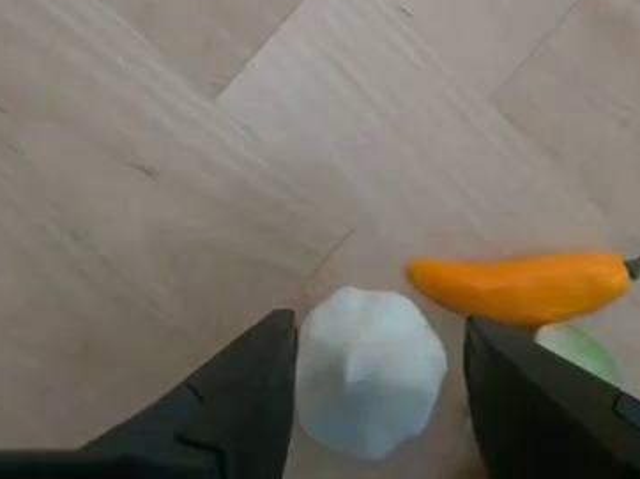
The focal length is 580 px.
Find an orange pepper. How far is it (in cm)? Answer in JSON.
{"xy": [525, 285], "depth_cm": 13.8}
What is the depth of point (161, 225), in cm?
13.9
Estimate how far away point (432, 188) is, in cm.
14.5
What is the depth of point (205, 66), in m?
0.139
